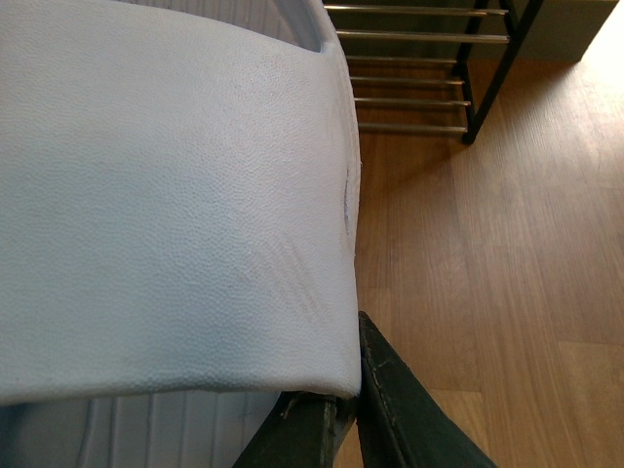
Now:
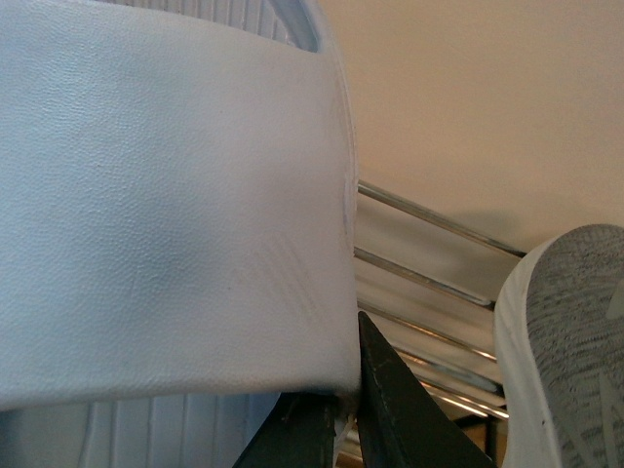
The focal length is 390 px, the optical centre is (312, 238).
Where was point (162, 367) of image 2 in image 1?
moved
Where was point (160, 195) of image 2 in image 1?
moved
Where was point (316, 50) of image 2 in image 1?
moved
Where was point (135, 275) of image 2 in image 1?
moved
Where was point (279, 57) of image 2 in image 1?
moved
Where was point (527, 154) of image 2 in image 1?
out of view
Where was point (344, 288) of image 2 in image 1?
moved
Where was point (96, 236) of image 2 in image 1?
moved
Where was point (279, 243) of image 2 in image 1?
moved
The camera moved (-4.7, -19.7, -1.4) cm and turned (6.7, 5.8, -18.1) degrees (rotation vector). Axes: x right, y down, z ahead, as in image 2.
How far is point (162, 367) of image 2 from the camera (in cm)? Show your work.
Same point in image 1: it moved, so can't triangulate
Estimated depth ≈ 5.9 cm
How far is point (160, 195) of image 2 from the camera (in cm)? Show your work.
Same point in image 1: it moved, so can't triangulate
Estimated depth ≈ 6.5 cm
